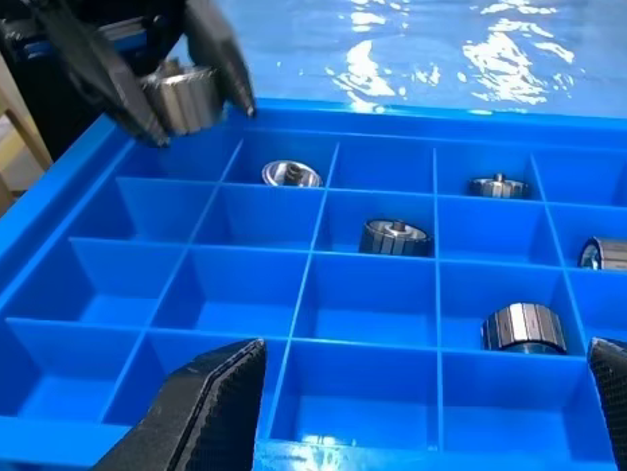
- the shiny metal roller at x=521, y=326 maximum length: 3.1 cm
